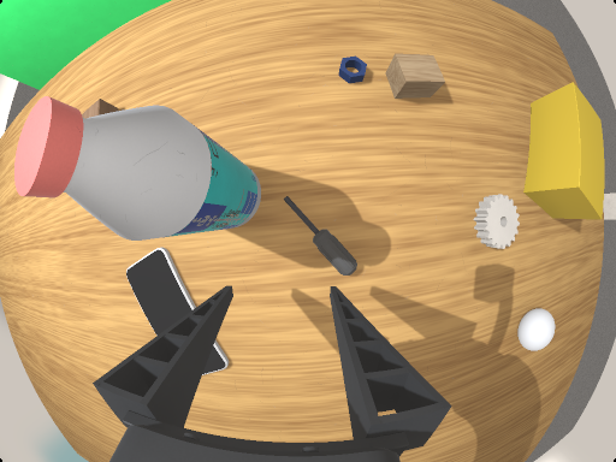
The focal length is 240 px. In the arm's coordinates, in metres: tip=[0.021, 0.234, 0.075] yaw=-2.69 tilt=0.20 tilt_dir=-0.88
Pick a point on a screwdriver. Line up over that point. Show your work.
Screwdriver: pixel (327, 244)
Going straight down, the gripper lands at: (289, 272)
Error right in the image ≈ 0.035 m
Error up in the image ≈ 0.029 m
Image right, in the arm's axes = (cos(yaw), sin(yaw)) = (cos(-2.69), sin(-2.69)) = (-0.900, -0.436)
Image up, in the arm's axes = (-sin(yaw), cos(yaw)) = (0.436, -0.900)
Move = error right × image right + error up × image up = 0.035 × (-0.900, -0.436) + 0.029 × (0.436, -0.900) = (-0.019, -0.041) m
Target = tip + move = (0.021, 0.234) + (-0.019, -0.041) = (0.002, 0.193) m
Distance to move = √((-0.019)² + (-0.041)²) = 0.045 m
Lined up to begin with (within 0.02 m)? 0.045 ≥ 0.02, so no
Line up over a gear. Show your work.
Gear: pixel (491, 221)
Going straight down, the gripper lands at: (289, 272)
Error right in the image ≈ 0.205 m
Error up in the image ≈ 0.049 m
Image right, in the arm's axes = (cos(yaw), sin(yaw)) = (cos(-2.69), sin(-2.69)) = (-0.900, -0.436)
Image up, in the arm's axes = (-sin(yaw), cos(yaw)) = (0.436, -0.900)
Move = error right × image right + error up × image up = 0.205 × (-0.900, -0.436) + 0.049 × (0.436, -0.900) = (-0.163, -0.133) m
Target = tip + move = (0.021, 0.234) + (-0.163, -0.133) = (-0.142, 0.101) m
Distance to move = √((-0.163)² + (-0.133)²) = 0.210 m
Lined up to begin with (within 0.02 m)? 0.210 ≥ 0.02, so no
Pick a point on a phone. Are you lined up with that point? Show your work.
Phone: pixel (166, 298)
Going straight down, the gripper lands at: (289, 272)
Error right in the image ≈ -0.133 m
Error up in the image ≈ -0.034 m
Image right, in the arm's axes = (cos(yaw), sin(yaw)) = (cos(-2.69), sin(-2.69)) = (-0.900, -0.436)
Image up, in the arm's axes = (-sin(yaw), cos(yaw)) = (0.436, -0.900)
Move = error right × image right + error up × image up = -0.133 × (-0.900, -0.436) + (-0.034) × (0.436, -0.900) = (0.105, 0.089) m
Target = tip + move = (0.021, 0.234) + (0.105, 0.089) = (0.126, 0.323) m
Distance to move = √(0.105² + 0.089²) = 0.138 m
Lined up (within 0.02 m)? 0.138 ≥ 0.02, so no
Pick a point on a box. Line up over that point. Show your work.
Box: pixel (554, 159)
Going straight down, the gripper lands at: (289, 272)
Error right in the image ≈ 0.300 m
Error up in the image ≈ 0.124 m
Image right, in the arm's axes = (cos(yaw), sin(yaw)) = (cos(-2.69), sin(-2.69)) = (-0.900, -0.436)
Image up, in the arm's axes = (-sin(yaw), cos(yaw)) = (0.436, -0.900)
Move = error right × image right + error up × image up = 0.300 × (-0.900, -0.436) + 0.124 × (0.436, -0.900) = (-0.216, -0.242) m
Target = tip + move = (0.021, 0.234) + (-0.216, -0.242) = (-0.195, -0.008) m
Distance to move = √((-0.216)² + (-0.242)²) = 0.324 m
Lined up to begin with (within 0.02 m)? 0.324 ≥ 0.02, so no
